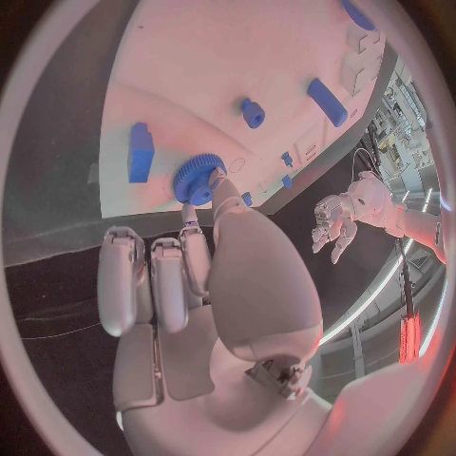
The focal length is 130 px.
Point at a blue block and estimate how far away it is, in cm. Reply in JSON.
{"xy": [141, 151], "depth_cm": 5.3}
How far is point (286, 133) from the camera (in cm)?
13.8
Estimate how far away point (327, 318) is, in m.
0.881
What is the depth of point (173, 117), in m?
0.069
